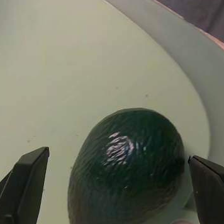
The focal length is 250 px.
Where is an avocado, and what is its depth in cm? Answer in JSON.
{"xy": [125, 174], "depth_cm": 11.7}
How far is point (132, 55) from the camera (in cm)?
17.5
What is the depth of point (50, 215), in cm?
19.9
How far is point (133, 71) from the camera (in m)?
0.175
